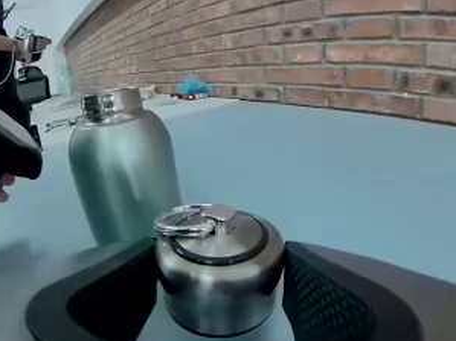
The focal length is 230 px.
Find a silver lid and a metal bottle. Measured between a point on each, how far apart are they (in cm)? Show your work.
Silver lid: pixel (113, 101), depth ≈ 12.6 cm
Metal bottle: pixel (121, 149), depth ≈ 12.5 cm
Offset across the image ≈ 2.9 cm
Depth offset = 12.6 - 12.5 = 0.1 cm
Straight-line distance = √(offset across the image² + depth offset²) = √(2.9² + 0.1²) = 2.9 cm
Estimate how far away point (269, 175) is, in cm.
26.5
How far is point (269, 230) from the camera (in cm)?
8.6
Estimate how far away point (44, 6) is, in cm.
249.9
